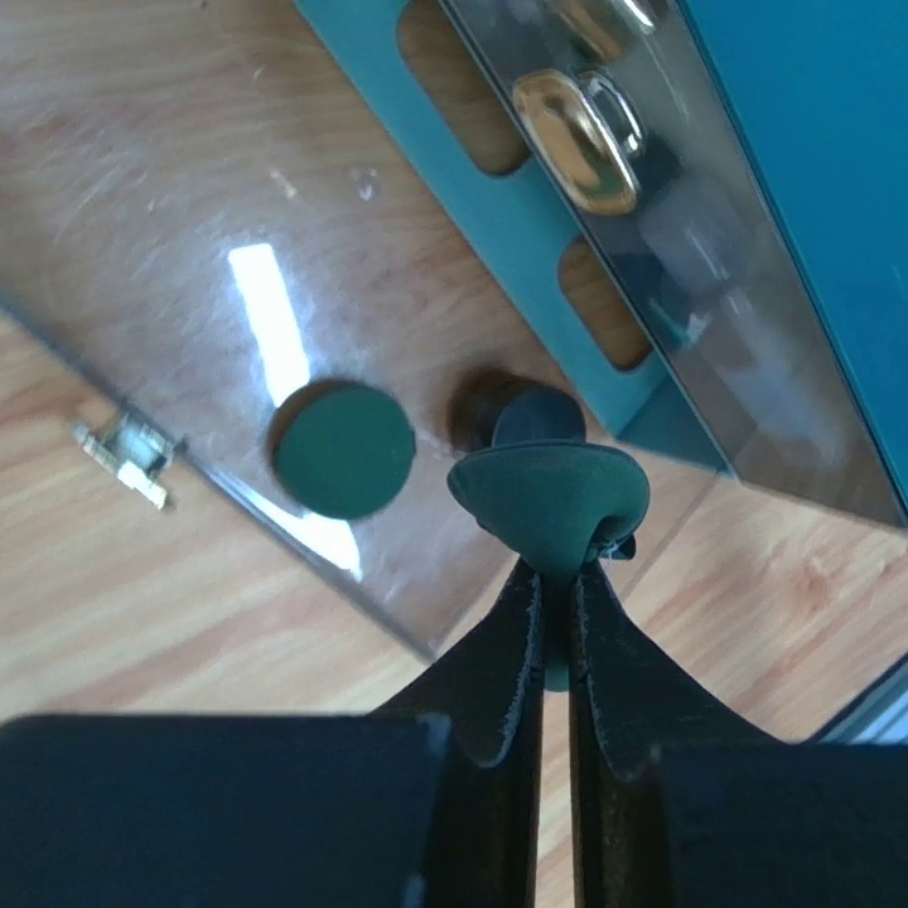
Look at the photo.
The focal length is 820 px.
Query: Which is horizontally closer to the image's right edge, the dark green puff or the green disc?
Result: The dark green puff.
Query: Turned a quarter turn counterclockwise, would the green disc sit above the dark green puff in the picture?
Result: No.
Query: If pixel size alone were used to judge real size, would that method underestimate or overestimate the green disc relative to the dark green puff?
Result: Underestimate.
